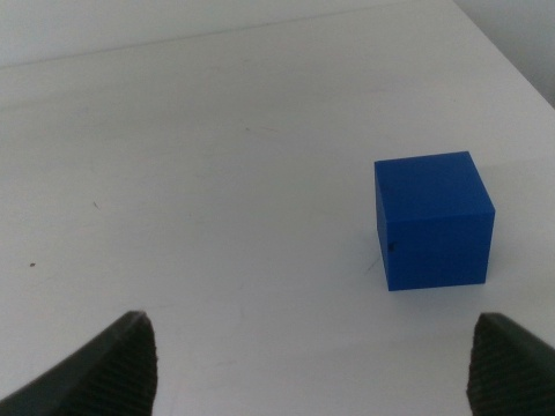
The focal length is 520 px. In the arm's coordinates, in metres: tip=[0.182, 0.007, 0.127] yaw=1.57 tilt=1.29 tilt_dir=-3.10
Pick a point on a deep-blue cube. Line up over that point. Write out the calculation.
Deep-blue cube: pixel (434, 203)
Where the gripper would land: below the image
Gap right in the image ~ 0.055 m
Gap up in the image ~ 0.129 m
Image right, in the arm's axes = (cos(yaw), sin(yaw)) = (cos(1.57), sin(1.57)) = (0.001, 1.000)
Image up, in the arm's axes = (-sin(yaw), cos(yaw)) = (-1.000, 0.001)
Move = gap right * image right + gap up * image up = 0.055 * (0.001, 1.000) + 0.129 * (-1.000, 0.001) = (-0.129, 0.055) m
Target = tip + move = (0.182, 0.007) + (-0.129, 0.055) = (0.053, 0.062) m
Distance to move = sqrt((-0.129)**2 + 0.055**2) = 0.140 m
Already lined up (within 0.02 m)? 0.140 >= 0.02, so no
